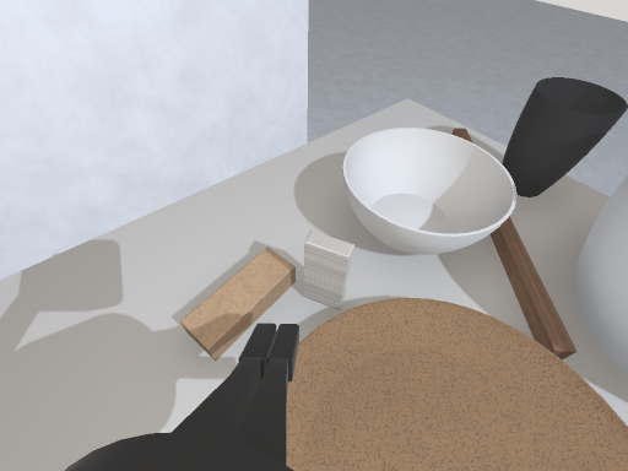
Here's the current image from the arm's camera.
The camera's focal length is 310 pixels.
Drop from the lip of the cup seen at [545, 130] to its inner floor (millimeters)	85
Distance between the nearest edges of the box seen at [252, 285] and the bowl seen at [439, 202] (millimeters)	58
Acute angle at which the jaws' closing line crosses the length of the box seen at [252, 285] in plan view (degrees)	53
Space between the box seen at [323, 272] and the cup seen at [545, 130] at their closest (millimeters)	195
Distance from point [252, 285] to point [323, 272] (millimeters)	49
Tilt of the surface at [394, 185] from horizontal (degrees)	51
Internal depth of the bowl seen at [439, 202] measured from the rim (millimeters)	51
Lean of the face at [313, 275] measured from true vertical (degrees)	0
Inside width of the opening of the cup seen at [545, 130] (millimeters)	60
